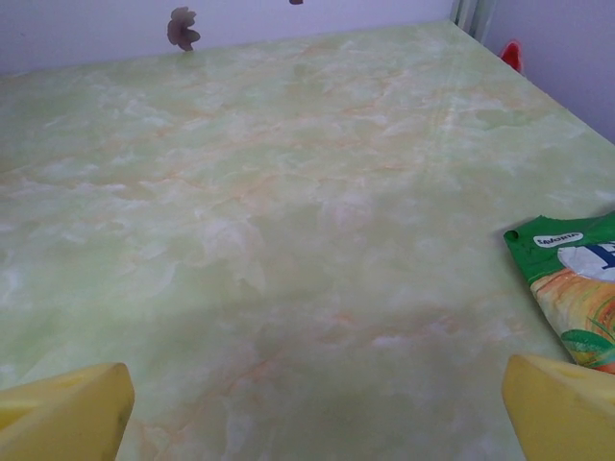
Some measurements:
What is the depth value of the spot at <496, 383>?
approximately 0.157 m
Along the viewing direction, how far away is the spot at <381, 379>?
approximately 0.160 m
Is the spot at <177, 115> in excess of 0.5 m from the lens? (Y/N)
N
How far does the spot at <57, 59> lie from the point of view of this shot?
approximately 0.380 m
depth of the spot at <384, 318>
approximately 0.180 m
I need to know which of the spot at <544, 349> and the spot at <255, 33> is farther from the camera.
the spot at <255, 33>
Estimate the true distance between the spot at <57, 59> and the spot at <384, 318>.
approximately 0.418 m
